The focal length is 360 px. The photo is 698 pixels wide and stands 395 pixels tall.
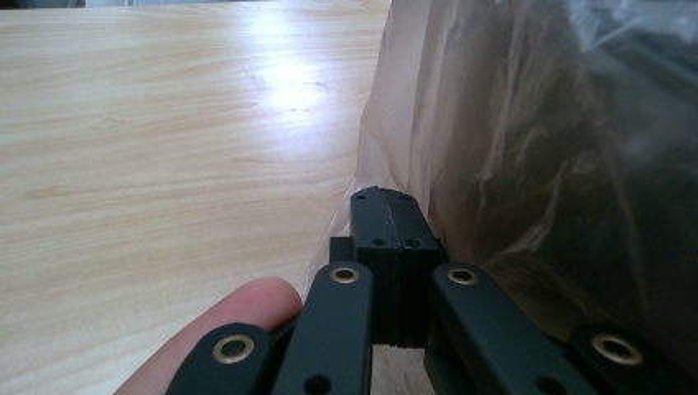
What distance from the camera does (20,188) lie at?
20.5 cm

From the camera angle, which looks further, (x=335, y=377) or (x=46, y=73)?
(x=46, y=73)

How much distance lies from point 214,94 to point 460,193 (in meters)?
0.23

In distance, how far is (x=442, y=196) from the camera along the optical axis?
13.3cm

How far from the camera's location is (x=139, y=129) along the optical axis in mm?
246

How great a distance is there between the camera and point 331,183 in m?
0.23

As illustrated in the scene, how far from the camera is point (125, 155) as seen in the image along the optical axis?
0.23 meters

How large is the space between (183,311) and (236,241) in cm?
4.4

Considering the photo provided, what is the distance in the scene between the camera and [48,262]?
0.584 feet

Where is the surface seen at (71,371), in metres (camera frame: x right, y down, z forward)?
(-0.117, 0.073, 0.149)

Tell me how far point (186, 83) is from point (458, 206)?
251 millimetres

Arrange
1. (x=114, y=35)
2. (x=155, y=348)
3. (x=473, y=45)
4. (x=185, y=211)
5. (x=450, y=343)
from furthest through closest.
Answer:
(x=114, y=35) → (x=185, y=211) → (x=155, y=348) → (x=473, y=45) → (x=450, y=343)

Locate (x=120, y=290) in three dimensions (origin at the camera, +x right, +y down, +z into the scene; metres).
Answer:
(-0.111, 0.045, 0.173)

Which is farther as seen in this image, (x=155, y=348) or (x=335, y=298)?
(x=155, y=348)

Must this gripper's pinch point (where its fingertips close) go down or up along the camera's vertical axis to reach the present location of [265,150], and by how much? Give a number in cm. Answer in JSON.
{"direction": "up", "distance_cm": 4.0}

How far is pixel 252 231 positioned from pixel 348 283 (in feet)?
0.47

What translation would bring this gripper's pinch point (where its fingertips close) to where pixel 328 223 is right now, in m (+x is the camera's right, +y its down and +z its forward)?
(-0.022, 0.007, 0.097)

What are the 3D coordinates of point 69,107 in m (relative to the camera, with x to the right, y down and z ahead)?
(-0.199, -0.064, 0.253)

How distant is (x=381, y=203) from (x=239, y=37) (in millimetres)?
299

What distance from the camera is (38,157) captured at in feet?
0.72

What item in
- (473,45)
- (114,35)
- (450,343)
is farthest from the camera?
(114,35)

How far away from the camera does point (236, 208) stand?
0.693ft

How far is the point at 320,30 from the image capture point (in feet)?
1.20

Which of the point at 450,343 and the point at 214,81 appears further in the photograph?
the point at 214,81

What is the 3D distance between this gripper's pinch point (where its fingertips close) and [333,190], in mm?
117

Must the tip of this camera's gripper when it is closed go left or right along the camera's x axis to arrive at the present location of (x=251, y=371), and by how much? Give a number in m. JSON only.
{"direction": "left", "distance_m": 0.024}

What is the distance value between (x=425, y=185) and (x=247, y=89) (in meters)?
0.20
